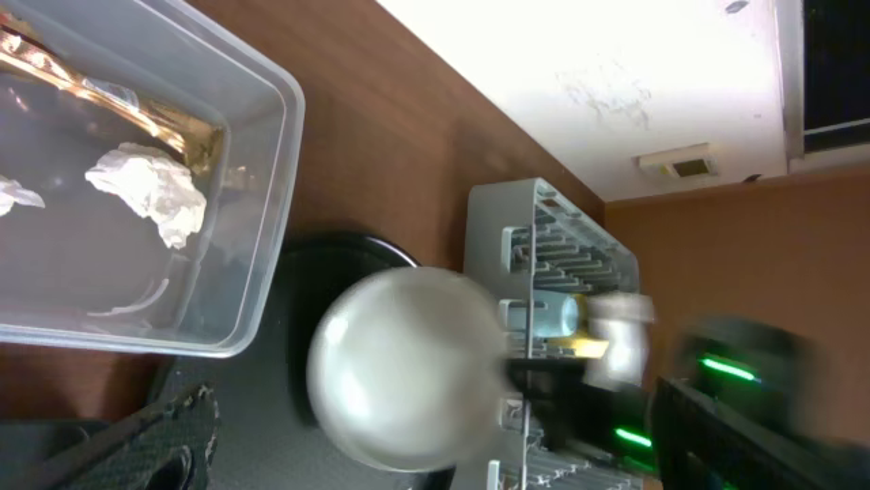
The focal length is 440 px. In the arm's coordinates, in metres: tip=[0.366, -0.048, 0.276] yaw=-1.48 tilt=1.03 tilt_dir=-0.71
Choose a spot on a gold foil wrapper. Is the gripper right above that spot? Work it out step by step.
Gold foil wrapper: at (188, 135)
Spot straight below the gripper: (132, 354)
Error right in the picture: about 0.034 m
Error up in the picture: about 0.146 m
Picture right, in the arm's axes = (cos(yaw), sin(yaw)) = (cos(-1.48), sin(-1.48)) = (0.091, -0.996)
Picture up, in the arm's axes = (-sin(yaw), cos(yaw)) = (0.996, 0.091)
Move = error right * picture right + error up * picture up = 0.034 * (0.091, -0.996) + 0.146 * (0.996, 0.091) = (0.149, -0.021) m
Goal = tip + move = (0.366, -0.048) + (0.149, -0.021) = (0.515, -0.069) m
Distance to move = sqrt(0.149^2 + (-0.021)^2) = 0.150 m
Lined up (within 0.02 m)? 0.150 >= 0.02, so no
